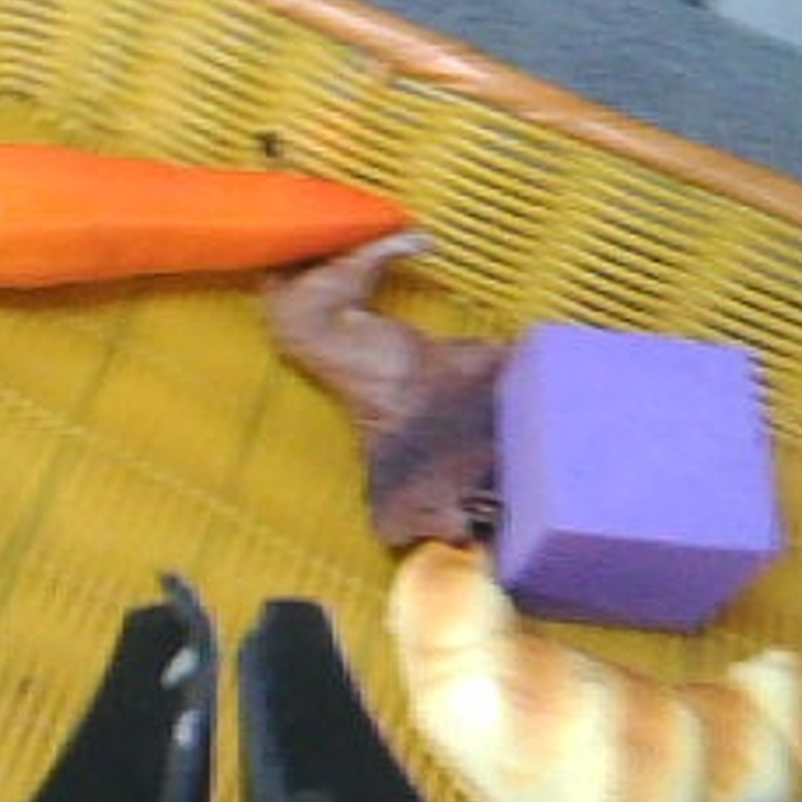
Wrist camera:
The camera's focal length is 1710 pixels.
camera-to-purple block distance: 443 mm.
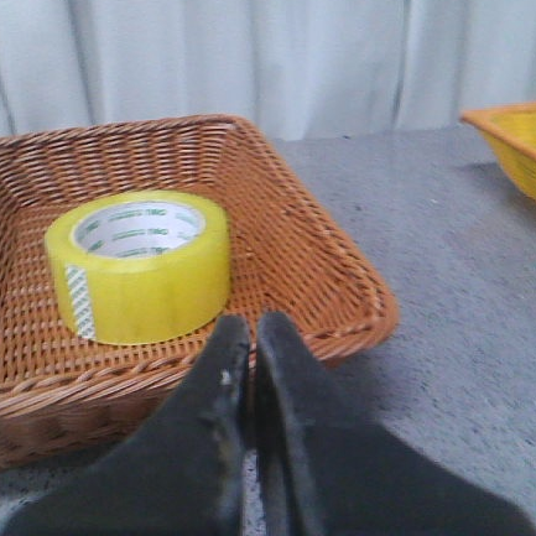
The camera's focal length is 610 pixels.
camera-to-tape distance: 329 mm.
